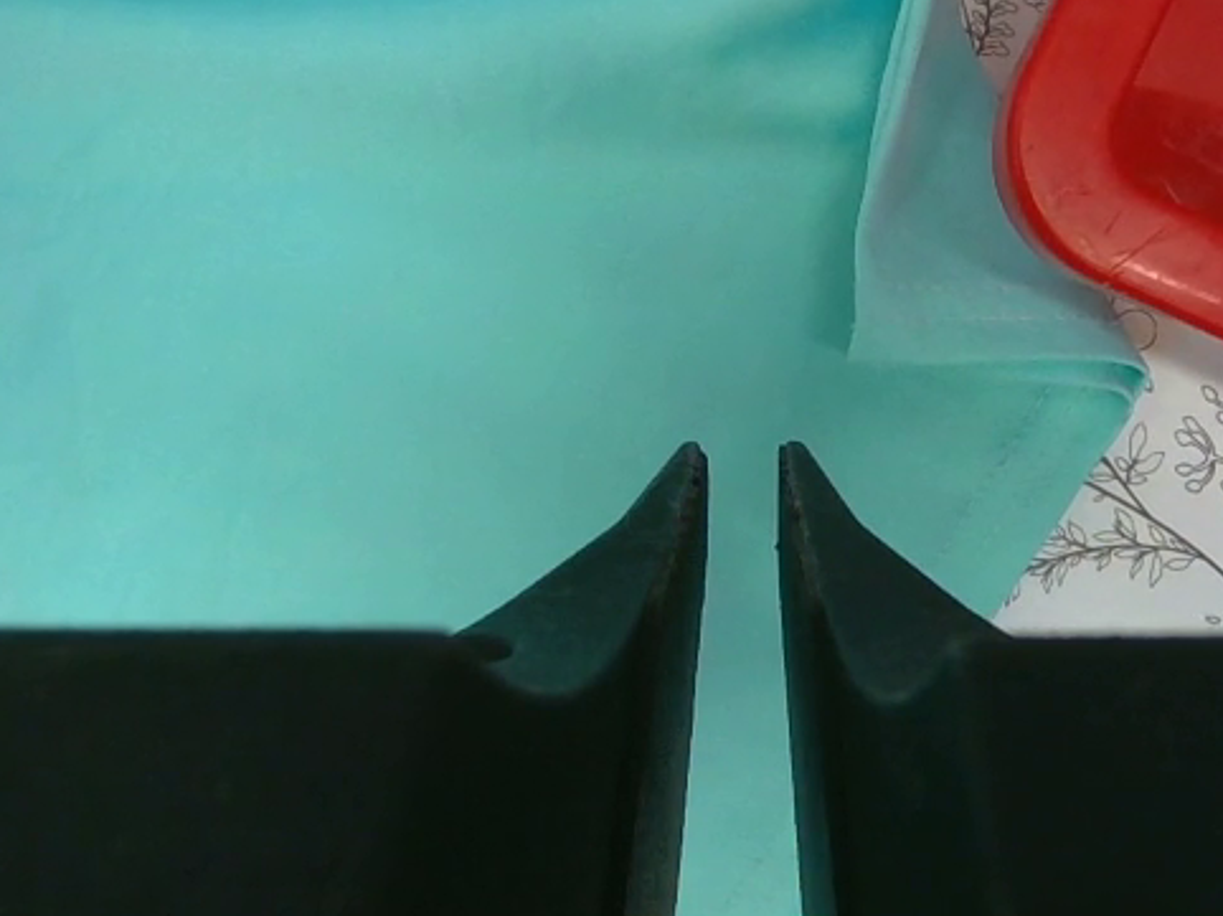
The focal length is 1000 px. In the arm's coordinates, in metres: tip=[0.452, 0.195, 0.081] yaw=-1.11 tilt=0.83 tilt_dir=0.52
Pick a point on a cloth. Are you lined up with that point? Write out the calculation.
Cloth: pixel (457, 123)
Spot straight below the gripper: (763, 411)
Error right in the image ≈ -0.065 m
Error up in the image ≈ 0.062 m
Image right, in the arm's axes = (cos(yaw), sin(yaw)) = (cos(-1.11), sin(-1.11)) = (0.445, -0.896)
Image up, in the arm's axes = (-sin(yaw), cos(yaw)) = (0.896, 0.445)
Move = error right · image right + error up · image up = -0.065 · (0.445, -0.896) + 0.062 · (0.896, 0.445) = (0.027, 0.086) m
Target = tip + move = (0.452, 0.195) + (0.027, 0.086) = (0.479, 0.281) m
Distance to move = √(0.027² + 0.086²) = 0.090 m
Lined up (within 0.02 m)? 0.090 ≥ 0.02, so no
